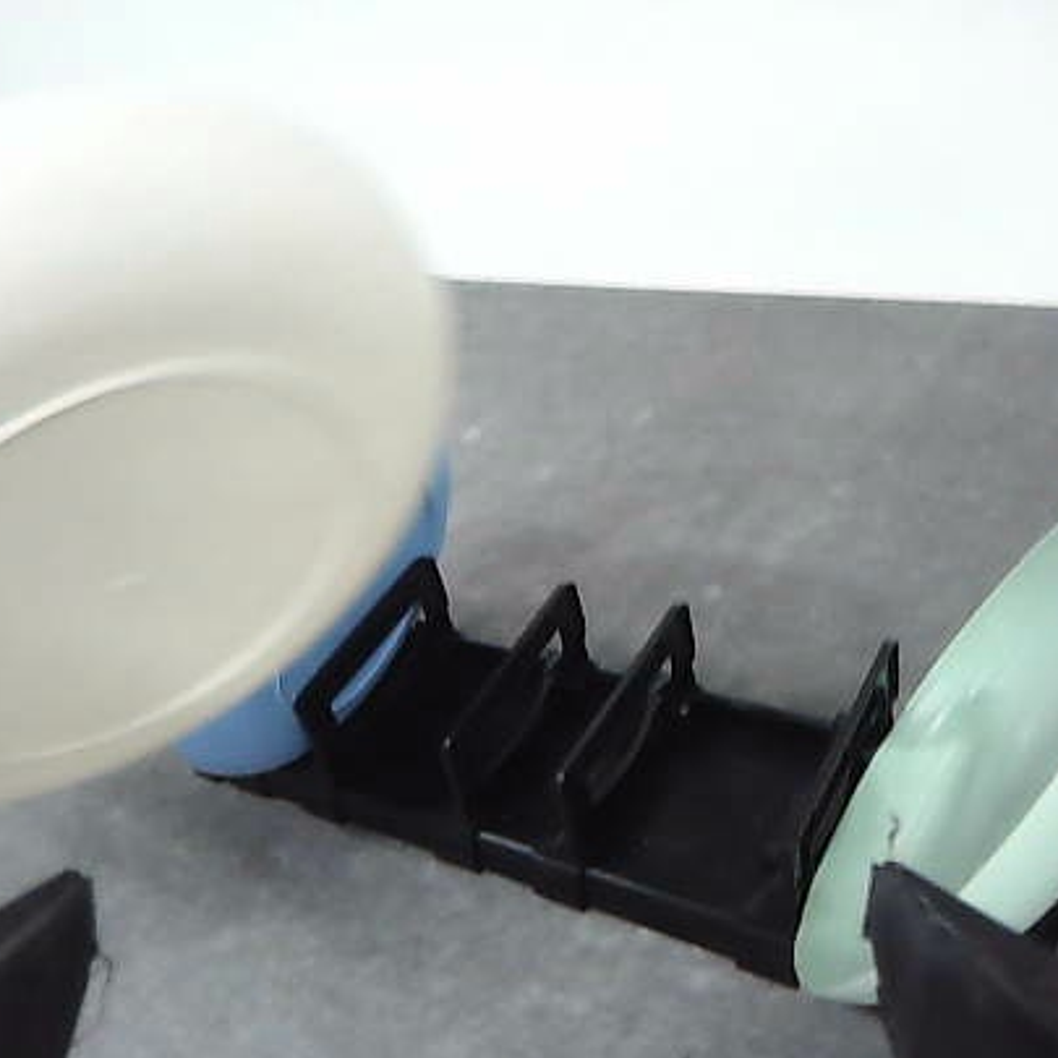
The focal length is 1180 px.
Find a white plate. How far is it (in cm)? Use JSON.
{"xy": [61, 393], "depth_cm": 27.2}
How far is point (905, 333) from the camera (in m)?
0.731
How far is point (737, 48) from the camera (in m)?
0.719
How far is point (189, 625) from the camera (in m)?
0.317
